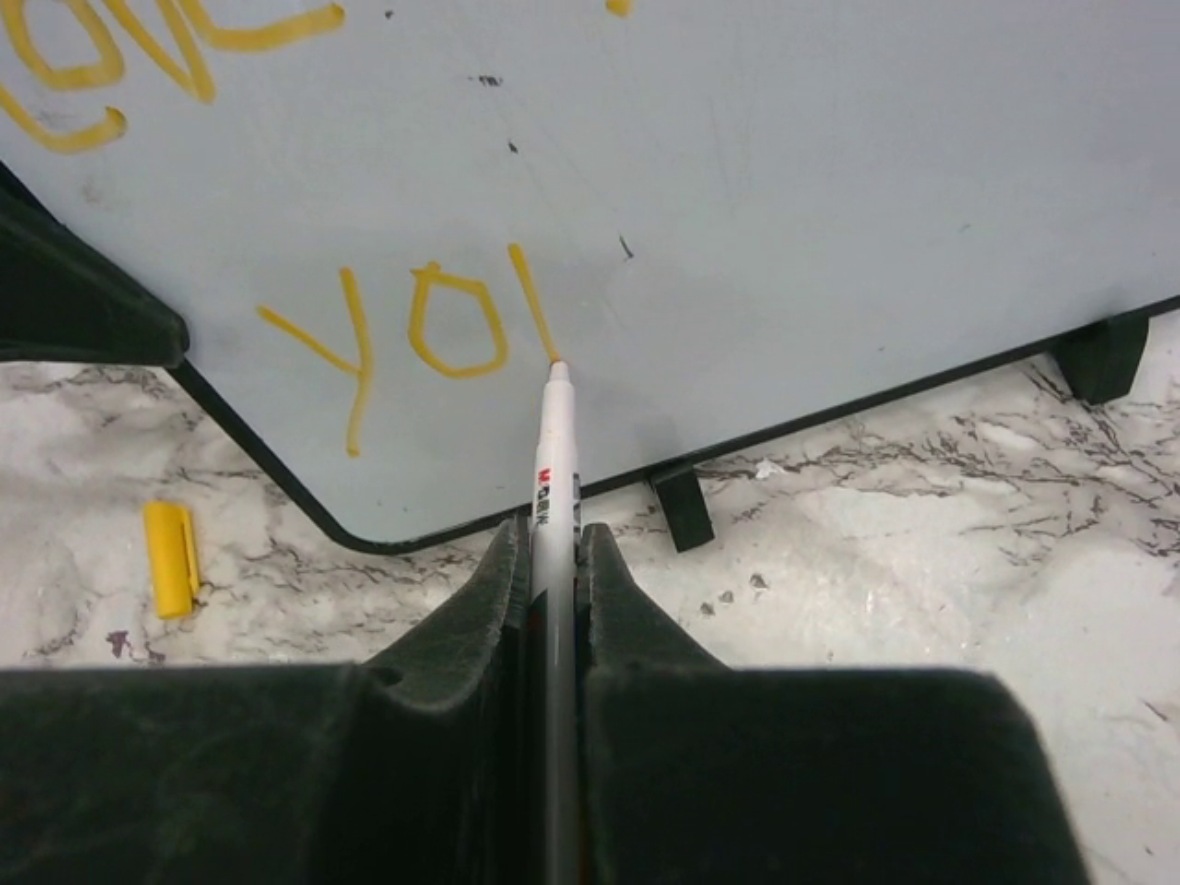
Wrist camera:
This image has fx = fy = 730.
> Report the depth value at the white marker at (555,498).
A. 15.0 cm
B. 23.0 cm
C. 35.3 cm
A. 15.0 cm
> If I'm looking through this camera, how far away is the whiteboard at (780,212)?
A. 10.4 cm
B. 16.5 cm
B. 16.5 cm
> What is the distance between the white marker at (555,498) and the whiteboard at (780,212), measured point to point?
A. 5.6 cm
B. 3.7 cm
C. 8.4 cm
C. 8.4 cm
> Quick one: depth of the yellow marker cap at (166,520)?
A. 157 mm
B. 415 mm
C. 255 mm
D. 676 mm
C. 255 mm
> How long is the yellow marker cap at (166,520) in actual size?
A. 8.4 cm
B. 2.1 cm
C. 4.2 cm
C. 4.2 cm
